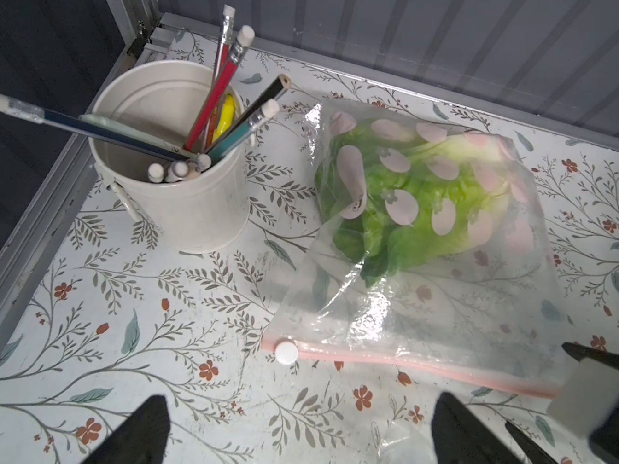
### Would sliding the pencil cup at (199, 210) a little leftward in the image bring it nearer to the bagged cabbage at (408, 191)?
no

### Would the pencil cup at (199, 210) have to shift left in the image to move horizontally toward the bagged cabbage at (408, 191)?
no

